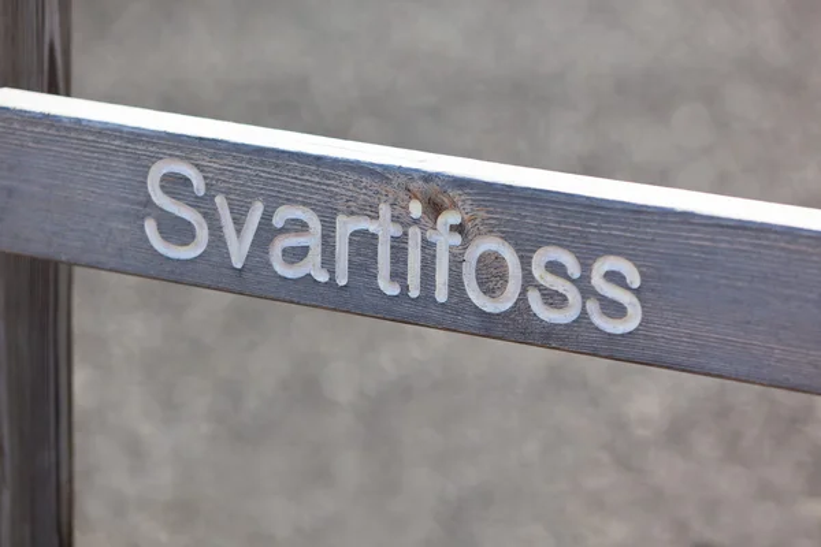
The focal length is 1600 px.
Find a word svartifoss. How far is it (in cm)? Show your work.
Location: (415, 253)
Edge pixels: (156, 204), (636, 298)
Size in the image = √((636 - 156)² + (298 - 204)²) = 489 px
Physical size ≈ 29.5 cm
Distance from the camera = focal length × physical size / size in the image = 1600 × 29.5 / 489 = 96.5 cm
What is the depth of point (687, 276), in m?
0.93
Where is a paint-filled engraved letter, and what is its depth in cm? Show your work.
Location: (177, 209)
Edge pixels: (170, 159), (182, 259)
Size in the image = √((182 - 170)² + (259 - 159)²) = 101 px
Physical size ≈ 6.3 cm
Distance from the camera = focal length × physical size / size in the image = 1600 × 6.3 / 101 = 99.8 cm
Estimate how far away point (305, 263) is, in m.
0.99
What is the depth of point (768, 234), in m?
0.91
